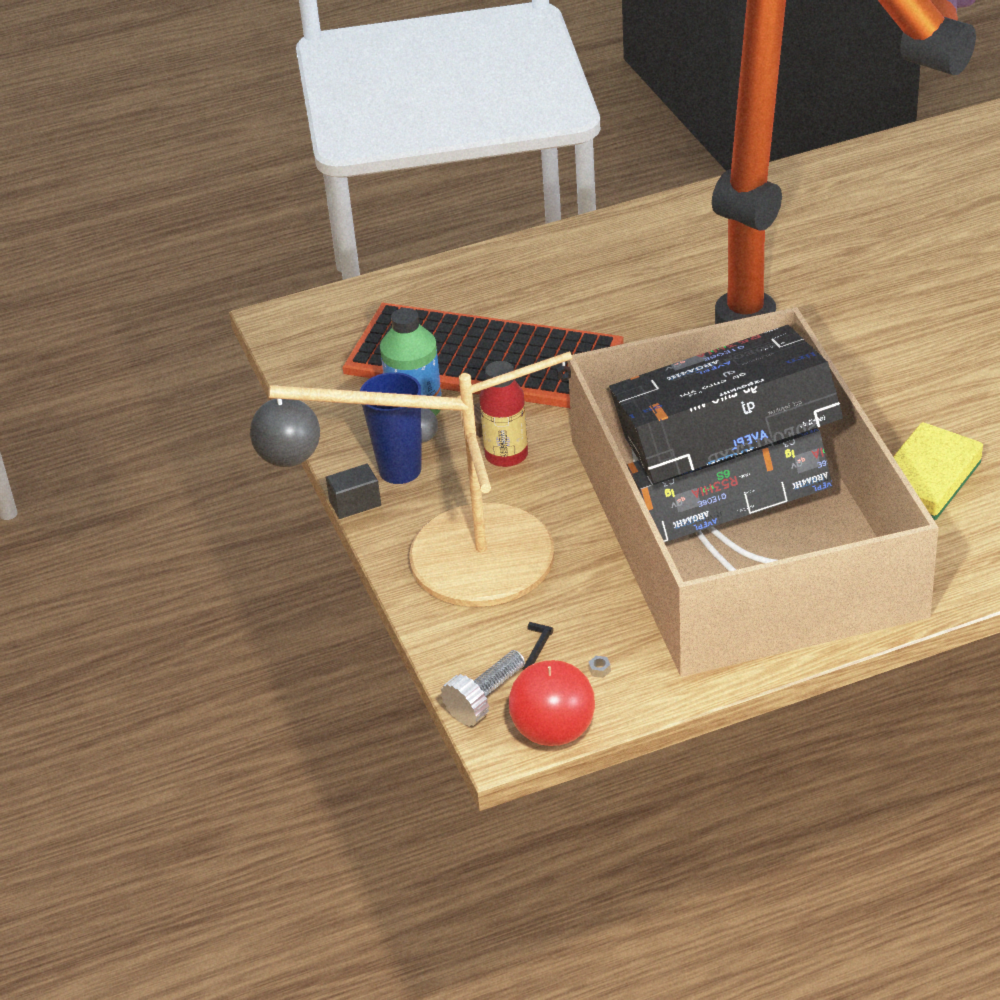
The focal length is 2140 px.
- Is the box located at (735, 485) out past 1 meter from the camera?
- yep
- Q: distance between the box located at (735, 485) and the surface at (423, 550)? Reply in plain English.
- My estimate is 0.3 meters.
- What distance separates the nut located at (601, 670) from the camera? Reply in plain English.
- 2.1 meters from the camera.
